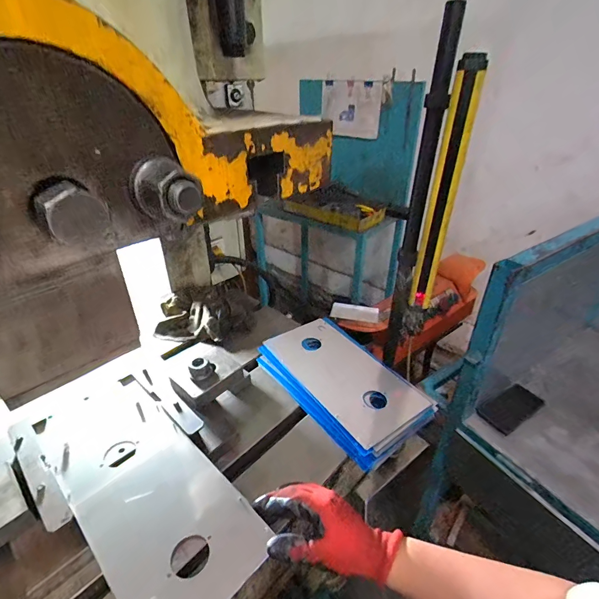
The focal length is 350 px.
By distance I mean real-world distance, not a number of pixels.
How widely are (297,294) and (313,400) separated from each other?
1941mm

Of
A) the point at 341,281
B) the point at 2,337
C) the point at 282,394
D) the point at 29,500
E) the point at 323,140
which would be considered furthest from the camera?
the point at 341,281

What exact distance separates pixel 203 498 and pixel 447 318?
36.55 inches

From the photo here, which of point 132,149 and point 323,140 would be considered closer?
point 132,149

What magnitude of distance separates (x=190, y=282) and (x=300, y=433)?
453mm

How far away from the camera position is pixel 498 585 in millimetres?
362

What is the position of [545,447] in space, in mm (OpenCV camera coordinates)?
(547, 329, 784)

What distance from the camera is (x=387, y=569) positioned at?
0.385 meters

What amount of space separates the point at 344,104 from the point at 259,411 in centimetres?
140.4

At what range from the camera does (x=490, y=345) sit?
27.22 inches

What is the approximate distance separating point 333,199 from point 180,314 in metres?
0.984

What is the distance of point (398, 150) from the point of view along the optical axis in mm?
1500

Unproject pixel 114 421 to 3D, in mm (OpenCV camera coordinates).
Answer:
(-271, 179, 516)

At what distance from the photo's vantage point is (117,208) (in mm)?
215

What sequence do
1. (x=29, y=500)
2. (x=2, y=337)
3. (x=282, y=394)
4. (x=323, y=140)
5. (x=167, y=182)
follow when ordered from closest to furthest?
(x=167, y=182), (x=323, y=140), (x=2, y=337), (x=29, y=500), (x=282, y=394)

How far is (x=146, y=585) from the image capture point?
1.137ft

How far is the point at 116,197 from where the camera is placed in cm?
21.3

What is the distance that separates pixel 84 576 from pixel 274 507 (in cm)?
22.4

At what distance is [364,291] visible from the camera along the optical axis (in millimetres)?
2119

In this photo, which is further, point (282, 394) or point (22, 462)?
point (282, 394)

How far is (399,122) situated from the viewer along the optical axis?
4.715 feet

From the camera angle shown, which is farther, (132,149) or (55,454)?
(55,454)

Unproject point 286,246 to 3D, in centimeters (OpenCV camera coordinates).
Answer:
(-9.2, -39.2, 258.8)
